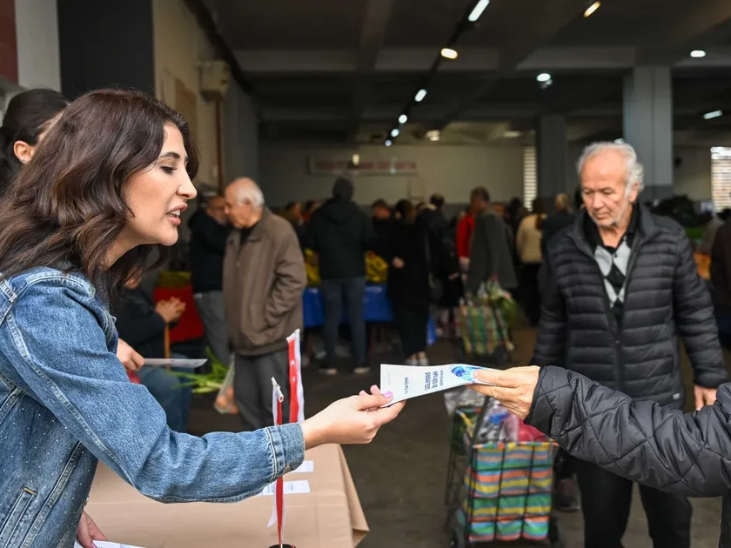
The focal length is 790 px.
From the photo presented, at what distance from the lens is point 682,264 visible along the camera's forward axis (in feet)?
8.89

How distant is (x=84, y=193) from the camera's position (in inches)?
47.0

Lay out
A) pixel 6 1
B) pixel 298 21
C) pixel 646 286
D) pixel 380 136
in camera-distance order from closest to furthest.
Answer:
pixel 646 286 → pixel 6 1 → pixel 298 21 → pixel 380 136

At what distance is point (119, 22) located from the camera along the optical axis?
6275 millimetres

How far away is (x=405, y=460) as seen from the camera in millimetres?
4861

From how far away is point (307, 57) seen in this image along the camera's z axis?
44.1 feet

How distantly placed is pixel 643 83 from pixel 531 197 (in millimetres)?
11934

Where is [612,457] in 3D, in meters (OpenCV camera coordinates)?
(0.43, 0.32, 1.37)

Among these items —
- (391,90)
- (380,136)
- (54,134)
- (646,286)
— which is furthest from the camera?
(380,136)

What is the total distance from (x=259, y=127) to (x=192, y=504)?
2003cm

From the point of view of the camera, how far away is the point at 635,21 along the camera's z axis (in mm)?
11681

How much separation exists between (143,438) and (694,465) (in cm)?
88

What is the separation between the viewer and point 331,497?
1937 mm

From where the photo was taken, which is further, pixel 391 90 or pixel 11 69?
pixel 391 90

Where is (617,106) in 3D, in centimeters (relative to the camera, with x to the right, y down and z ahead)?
(630, -419, 1954)

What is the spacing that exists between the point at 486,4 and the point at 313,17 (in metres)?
3.24

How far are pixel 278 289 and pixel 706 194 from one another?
84.9 feet

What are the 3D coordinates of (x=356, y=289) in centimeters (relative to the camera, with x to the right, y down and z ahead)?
(-8, 14, 740)

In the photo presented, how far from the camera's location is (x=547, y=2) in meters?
10.2

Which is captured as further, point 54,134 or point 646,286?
point 646,286

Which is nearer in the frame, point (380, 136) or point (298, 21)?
point (298, 21)

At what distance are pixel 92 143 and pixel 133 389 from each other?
0.37 metres

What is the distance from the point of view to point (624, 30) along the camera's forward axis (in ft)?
40.0
